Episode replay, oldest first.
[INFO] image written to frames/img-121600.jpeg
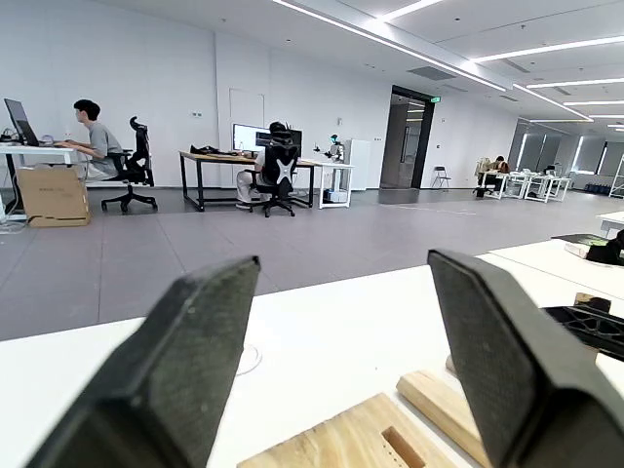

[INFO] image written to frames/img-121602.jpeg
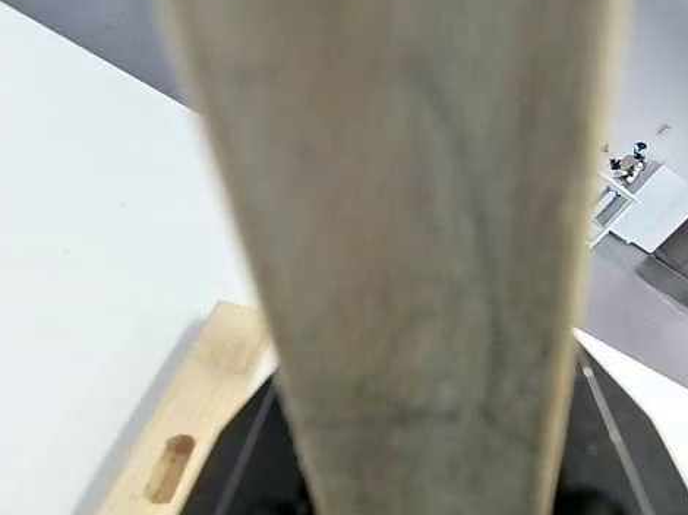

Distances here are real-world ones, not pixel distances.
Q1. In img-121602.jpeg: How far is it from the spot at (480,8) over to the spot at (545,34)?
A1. 0.6 cm

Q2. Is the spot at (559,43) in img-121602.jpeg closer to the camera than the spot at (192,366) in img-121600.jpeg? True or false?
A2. True

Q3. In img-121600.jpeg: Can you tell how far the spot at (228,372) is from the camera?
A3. 7.8 cm

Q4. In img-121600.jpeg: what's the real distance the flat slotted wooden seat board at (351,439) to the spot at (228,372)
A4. 19.5 cm

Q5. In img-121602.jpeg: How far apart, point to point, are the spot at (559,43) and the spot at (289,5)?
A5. 2.3 cm

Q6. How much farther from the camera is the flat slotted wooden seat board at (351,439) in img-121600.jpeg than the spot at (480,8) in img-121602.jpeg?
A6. 19.2 cm

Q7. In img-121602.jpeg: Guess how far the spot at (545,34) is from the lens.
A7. 3.7 cm

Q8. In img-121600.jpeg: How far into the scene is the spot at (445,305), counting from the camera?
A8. 8.5 cm

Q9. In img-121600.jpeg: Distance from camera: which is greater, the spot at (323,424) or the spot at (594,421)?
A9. The spot at (323,424)

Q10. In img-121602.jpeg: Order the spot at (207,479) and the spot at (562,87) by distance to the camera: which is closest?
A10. The spot at (562,87)

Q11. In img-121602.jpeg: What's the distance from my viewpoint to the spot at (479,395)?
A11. 5.0 cm

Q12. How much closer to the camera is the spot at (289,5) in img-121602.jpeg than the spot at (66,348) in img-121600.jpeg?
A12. 30.0 cm

